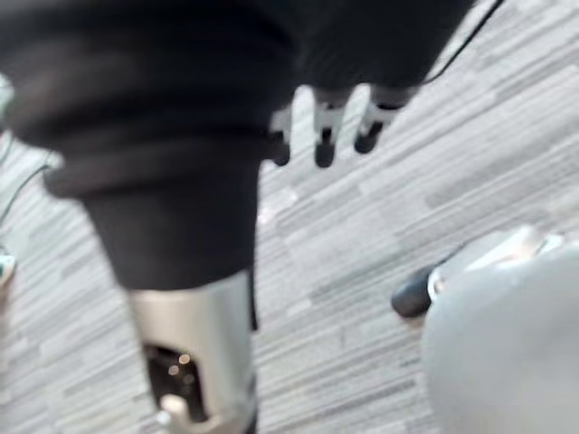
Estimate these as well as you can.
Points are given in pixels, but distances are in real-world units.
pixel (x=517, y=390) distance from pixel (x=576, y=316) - 5.5cm.
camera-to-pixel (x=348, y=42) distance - 9.8cm.
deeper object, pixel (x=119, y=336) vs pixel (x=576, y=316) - Pixel (x=119, y=336).
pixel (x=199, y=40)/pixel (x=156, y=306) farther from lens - Pixel (x=156, y=306).
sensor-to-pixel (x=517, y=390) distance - 16.1cm.
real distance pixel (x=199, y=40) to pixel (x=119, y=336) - 87.4cm.
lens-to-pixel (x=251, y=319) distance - 6.8cm.
